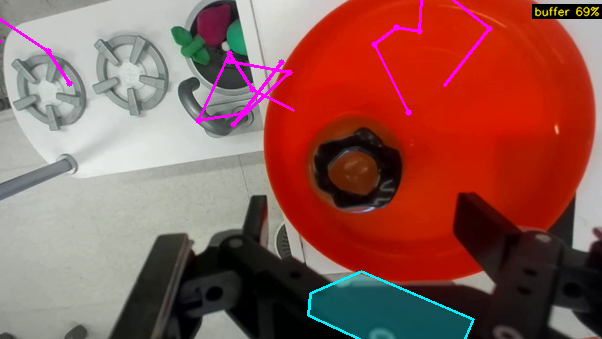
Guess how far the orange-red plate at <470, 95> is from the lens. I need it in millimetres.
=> 208
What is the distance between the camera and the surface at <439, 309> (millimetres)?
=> 86
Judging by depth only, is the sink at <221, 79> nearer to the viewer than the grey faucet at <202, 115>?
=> no
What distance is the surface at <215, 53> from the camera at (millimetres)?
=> 618
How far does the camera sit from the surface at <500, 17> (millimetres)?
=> 188
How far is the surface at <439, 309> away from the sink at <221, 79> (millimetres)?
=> 601
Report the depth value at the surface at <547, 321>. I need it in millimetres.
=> 73
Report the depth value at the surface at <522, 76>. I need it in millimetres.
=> 197
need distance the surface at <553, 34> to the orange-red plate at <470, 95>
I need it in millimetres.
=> 48
